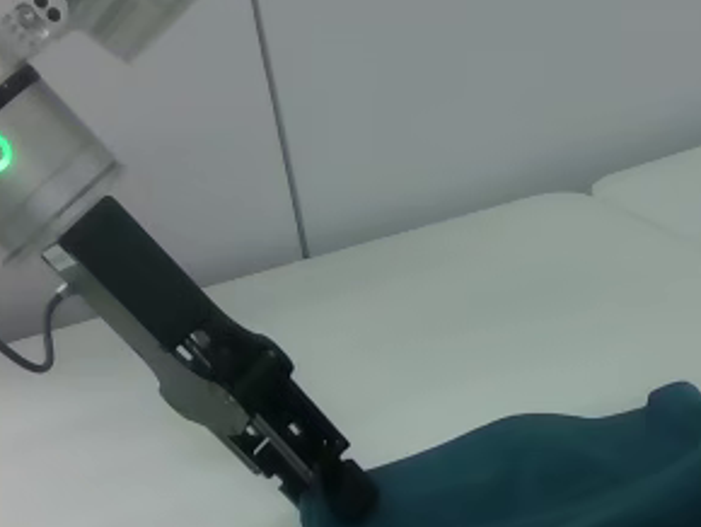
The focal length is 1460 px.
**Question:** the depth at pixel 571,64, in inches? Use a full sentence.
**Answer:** Seen from the camera, pixel 571,64 lies at a depth of 36.0 in.

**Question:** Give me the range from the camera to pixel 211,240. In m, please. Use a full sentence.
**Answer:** Pixel 211,240 is at a depth of 0.872 m.

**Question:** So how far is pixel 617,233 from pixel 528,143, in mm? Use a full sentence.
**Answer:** The straight-line distance between pixel 617,233 and pixel 528,143 is 115 mm.

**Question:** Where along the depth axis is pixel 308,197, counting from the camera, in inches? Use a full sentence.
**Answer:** Seen from the camera, pixel 308,197 lies at a depth of 34.8 in.

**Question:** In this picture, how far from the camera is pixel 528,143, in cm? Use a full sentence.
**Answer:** In camera coordinates, pixel 528,143 has a depth of 92.2 cm.

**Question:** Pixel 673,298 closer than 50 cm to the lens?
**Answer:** no

